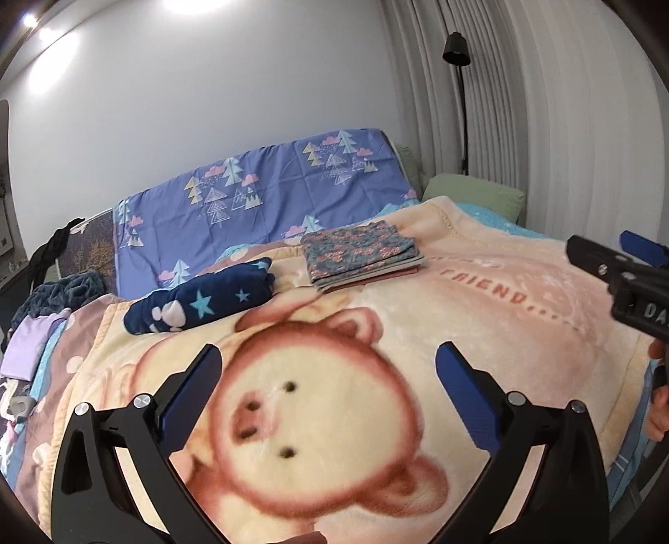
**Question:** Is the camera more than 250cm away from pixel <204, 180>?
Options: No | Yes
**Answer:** No

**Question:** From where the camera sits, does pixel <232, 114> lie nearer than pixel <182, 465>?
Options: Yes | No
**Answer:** No

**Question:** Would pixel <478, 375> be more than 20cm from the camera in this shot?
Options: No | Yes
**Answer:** No

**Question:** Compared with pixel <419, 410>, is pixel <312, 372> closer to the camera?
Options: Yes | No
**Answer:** No

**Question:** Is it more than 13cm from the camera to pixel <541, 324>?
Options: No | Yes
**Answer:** Yes

